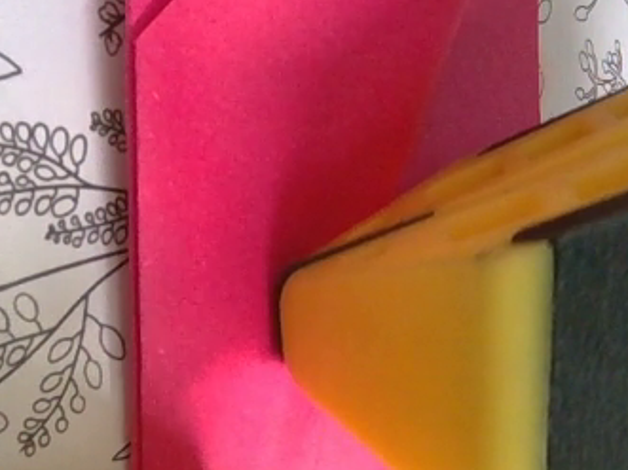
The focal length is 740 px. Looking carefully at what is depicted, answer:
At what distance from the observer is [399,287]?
0.257ft

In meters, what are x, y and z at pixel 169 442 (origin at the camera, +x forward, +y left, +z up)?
(0.086, 0.017, -0.025)

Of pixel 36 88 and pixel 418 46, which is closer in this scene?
pixel 36 88

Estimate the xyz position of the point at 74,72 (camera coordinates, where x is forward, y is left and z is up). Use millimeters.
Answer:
(75, 25, 17)

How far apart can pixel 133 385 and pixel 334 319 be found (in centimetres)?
2.5

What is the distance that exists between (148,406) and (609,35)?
0.441ft

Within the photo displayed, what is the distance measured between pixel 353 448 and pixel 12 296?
61 millimetres

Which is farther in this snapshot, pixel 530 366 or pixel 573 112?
pixel 573 112

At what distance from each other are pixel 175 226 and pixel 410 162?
45 mm

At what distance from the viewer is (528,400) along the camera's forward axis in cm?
7.1

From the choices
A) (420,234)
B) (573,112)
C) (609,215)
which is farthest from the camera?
(573,112)

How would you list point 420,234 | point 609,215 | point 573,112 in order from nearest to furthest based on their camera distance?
point 609,215 < point 420,234 < point 573,112

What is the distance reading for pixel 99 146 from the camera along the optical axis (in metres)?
0.08

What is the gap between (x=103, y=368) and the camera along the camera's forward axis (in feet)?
0.26

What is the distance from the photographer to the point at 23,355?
0.07m

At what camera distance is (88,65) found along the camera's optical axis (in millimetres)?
76

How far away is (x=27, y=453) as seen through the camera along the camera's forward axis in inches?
2.92

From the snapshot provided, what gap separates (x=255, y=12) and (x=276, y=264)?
3.2 cm

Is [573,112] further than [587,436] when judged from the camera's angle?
Yes

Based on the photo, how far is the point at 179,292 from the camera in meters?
0.09

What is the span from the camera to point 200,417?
3.52 inches

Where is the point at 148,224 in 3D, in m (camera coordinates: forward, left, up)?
(0.082, 0.019, 0.001)
